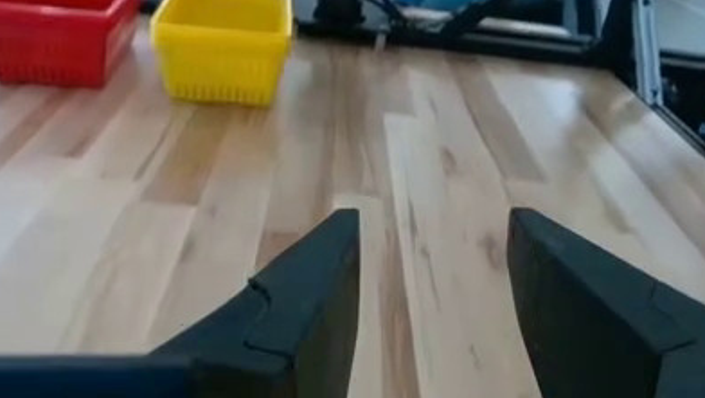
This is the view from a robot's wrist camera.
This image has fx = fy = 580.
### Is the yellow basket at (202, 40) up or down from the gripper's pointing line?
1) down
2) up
1

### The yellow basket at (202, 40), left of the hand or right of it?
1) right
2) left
2

